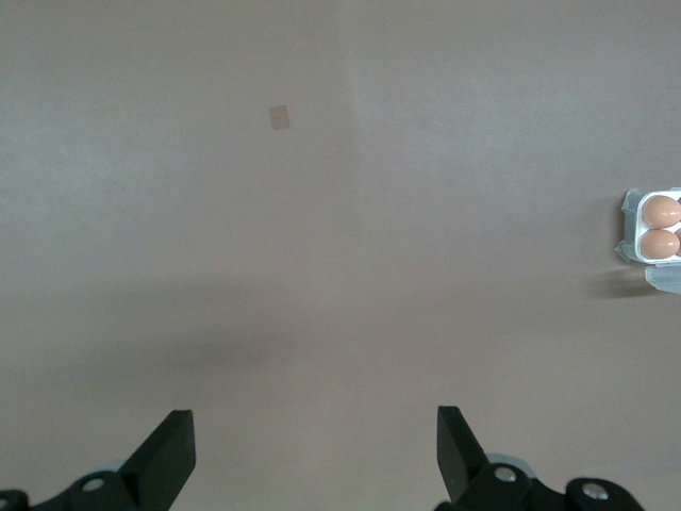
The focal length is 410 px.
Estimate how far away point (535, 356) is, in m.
0.613
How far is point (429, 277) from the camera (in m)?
0.591
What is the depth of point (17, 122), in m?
0.546
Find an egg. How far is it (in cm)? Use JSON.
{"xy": [661, 208], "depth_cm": 54.1}
